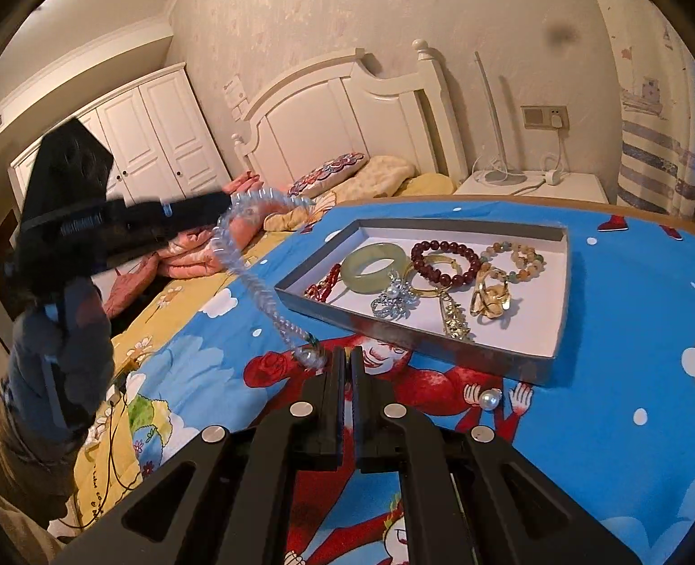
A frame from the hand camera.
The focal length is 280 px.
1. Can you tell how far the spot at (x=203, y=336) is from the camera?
35.3 cm.
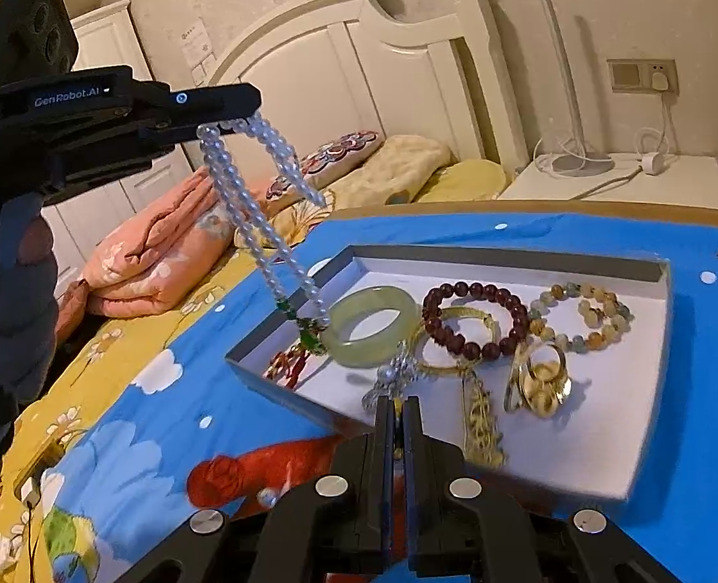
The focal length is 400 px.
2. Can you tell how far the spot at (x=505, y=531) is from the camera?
5.9 cm.
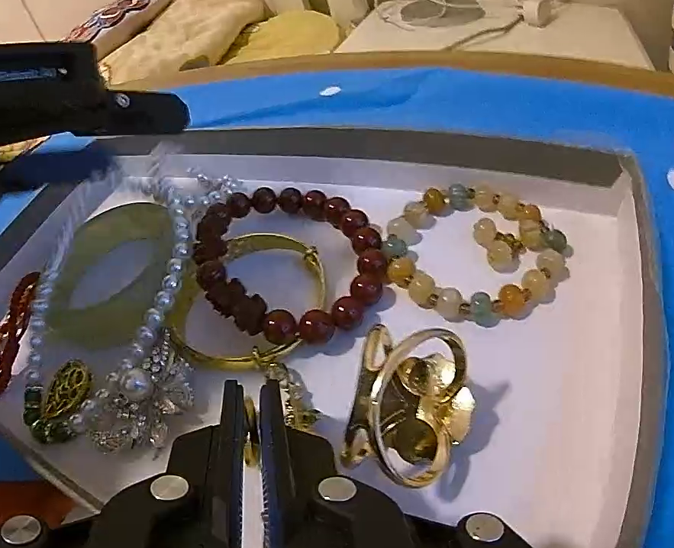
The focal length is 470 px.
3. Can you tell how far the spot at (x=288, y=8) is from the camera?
92.1 cm.
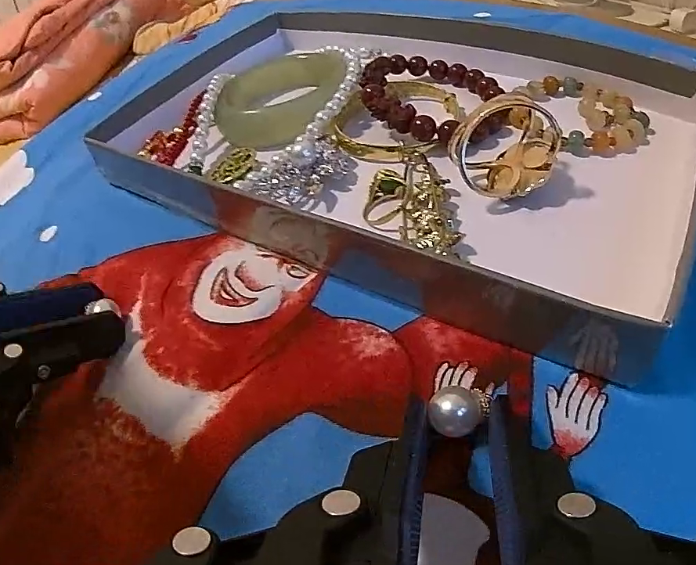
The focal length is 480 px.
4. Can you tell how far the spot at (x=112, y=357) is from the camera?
17.0 cm.
